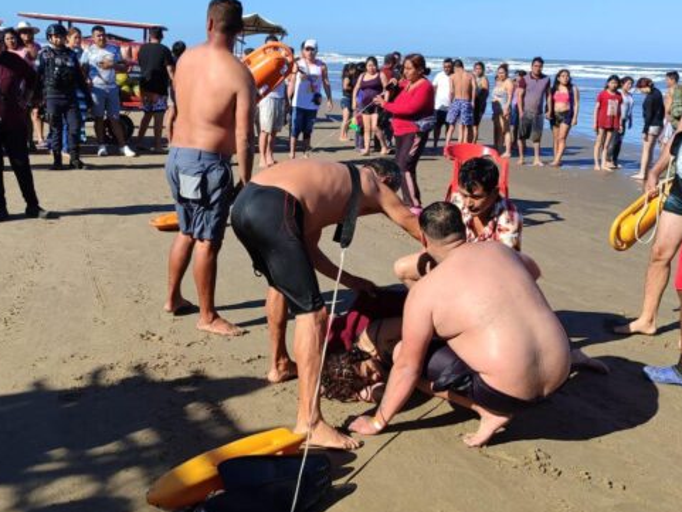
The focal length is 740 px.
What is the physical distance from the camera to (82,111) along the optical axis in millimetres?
10470

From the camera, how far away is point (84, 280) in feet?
18.3

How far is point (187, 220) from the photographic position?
15.3 ft

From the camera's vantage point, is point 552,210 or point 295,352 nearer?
point 295,352

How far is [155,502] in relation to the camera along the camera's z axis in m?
2.85

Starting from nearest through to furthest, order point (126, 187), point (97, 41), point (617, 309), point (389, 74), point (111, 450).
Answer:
1. point (111, 450)
2. point (617, 309)
3. point (126, 187)
4. point (97, 41)
5. point (389, 74)

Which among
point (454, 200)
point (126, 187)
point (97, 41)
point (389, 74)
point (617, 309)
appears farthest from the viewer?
point (389, 74)

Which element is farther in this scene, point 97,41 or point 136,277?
point 97,41

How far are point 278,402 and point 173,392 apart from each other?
0.56m

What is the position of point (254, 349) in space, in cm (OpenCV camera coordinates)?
(-53, 57, 456)

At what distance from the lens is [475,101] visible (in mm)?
13699

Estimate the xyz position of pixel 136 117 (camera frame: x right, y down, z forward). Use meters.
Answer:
(-5.04, -3.43, 18.18)

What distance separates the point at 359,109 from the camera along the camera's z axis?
1308 cm

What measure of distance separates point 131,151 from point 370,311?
856 cm

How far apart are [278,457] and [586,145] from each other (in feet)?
50.6

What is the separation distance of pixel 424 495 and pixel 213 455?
894 millimetres

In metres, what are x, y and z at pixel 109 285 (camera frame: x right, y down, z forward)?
(-1.73, 0.22, 5.50)

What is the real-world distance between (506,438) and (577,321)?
2.02 metres

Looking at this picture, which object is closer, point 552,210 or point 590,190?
point 552,210

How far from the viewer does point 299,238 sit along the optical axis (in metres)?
3.42

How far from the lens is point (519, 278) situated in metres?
3.35

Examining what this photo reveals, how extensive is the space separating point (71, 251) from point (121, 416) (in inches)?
119

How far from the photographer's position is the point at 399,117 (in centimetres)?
792
